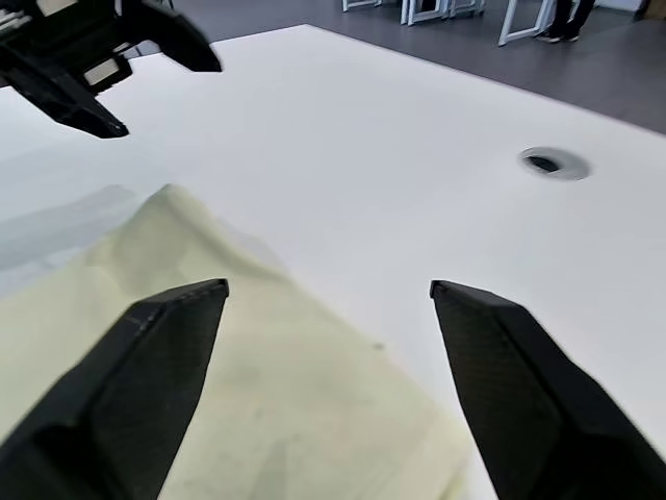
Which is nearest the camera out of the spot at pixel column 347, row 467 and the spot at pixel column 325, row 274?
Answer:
the spot at pixel column 347, row 467
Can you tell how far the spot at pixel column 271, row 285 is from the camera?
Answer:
0.204 meters
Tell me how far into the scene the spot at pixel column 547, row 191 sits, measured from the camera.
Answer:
0.258 meters
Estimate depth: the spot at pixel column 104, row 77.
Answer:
0.204 meters
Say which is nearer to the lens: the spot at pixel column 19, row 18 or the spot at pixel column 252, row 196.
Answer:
the spot at pixel column 19, row 18
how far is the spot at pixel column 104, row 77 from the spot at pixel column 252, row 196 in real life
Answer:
0.122 meters
